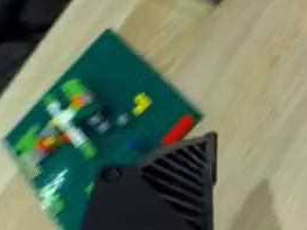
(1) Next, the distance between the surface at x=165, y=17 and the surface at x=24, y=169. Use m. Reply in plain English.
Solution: The estimated distance from the surface at x=24, y=169 to the surface at x=165, y=17 is 0.209 metres.
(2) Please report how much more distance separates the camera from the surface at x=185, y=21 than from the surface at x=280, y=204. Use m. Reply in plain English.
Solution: Behind the surface at x=280, y=204, at a greater camera distance, sits the surface at x=185, y=21, by 0.114 metres.
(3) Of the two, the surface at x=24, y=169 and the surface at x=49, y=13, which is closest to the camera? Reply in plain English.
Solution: Of the surface at x=24, y=169 and the surface at x=49, y=13, the shallower in depth is the surface at x=24, y=169.
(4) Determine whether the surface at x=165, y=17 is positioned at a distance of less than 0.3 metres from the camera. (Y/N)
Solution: N
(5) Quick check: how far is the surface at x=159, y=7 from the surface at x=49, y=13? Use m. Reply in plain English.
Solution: The distance separating the surface at x=159, y=7 and the surface at x=49, y=13 is roughly 1.449 metres.
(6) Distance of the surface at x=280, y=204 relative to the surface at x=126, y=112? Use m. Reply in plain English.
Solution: The straight-line distance between the surface at x=126, y=112 and the surface at x=280, y=204 is 0.172 metres.
